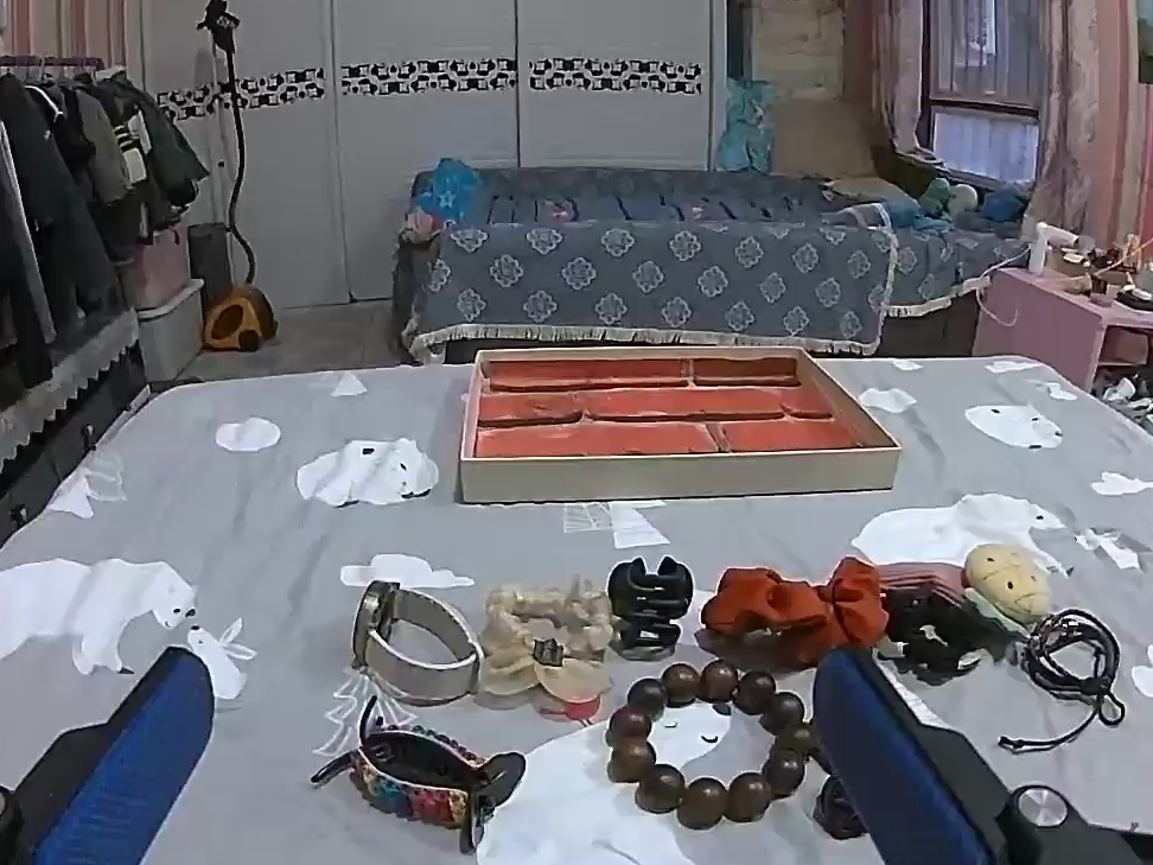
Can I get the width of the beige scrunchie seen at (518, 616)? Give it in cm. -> 6.5 cm wide.
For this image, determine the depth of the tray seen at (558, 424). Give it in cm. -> 63.8 cm or so.
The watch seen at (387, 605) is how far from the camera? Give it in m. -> Roughly 0.383 m from the viewpoint.
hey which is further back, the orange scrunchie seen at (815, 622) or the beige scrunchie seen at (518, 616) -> The beige scrunchie is more distant.
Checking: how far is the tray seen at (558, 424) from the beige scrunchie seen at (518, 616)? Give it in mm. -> Around 273 mm.
